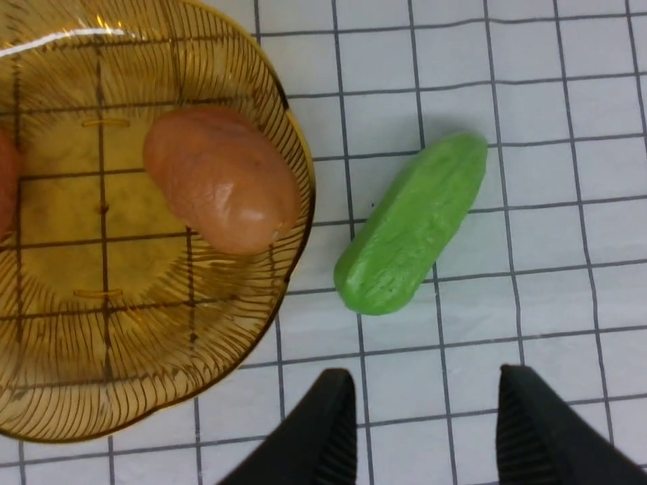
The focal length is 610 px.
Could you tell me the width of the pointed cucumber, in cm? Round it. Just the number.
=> 4
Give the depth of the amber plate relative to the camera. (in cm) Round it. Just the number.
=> 35
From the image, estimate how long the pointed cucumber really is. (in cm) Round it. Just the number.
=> 12
